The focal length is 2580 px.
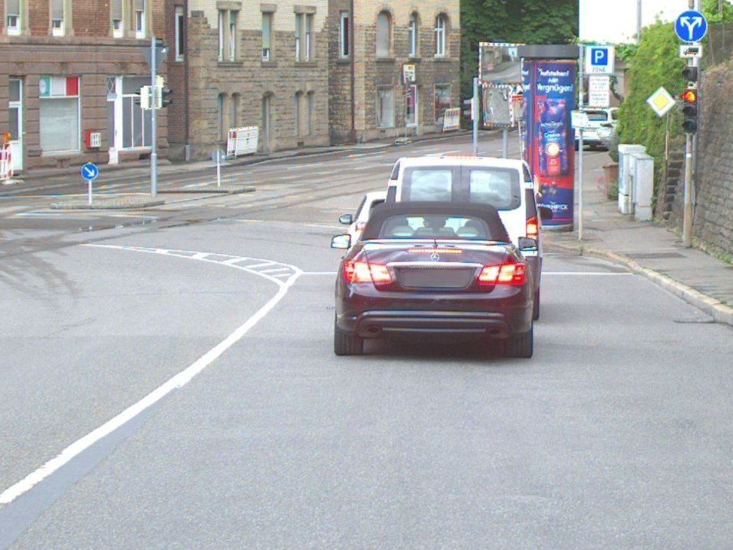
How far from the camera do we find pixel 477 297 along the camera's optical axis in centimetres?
2248

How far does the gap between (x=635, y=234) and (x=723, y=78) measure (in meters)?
7.28

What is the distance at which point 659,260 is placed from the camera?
46.2 m

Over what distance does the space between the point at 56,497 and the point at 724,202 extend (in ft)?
125

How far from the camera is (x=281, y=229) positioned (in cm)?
5791

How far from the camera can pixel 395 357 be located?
910 inches

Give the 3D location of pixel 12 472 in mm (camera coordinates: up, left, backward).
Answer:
(-1036, 1870, -13678)

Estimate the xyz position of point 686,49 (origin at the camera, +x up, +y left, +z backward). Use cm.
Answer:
(513, -732, -5886)

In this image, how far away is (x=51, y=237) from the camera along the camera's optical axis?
55.2m

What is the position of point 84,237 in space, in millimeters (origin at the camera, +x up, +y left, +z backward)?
(790, 6027, -55282)

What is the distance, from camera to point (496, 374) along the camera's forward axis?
70.7 feet

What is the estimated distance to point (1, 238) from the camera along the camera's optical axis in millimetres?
55464

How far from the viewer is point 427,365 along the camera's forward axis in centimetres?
2229

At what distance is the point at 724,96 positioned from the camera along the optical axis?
48.0 metres
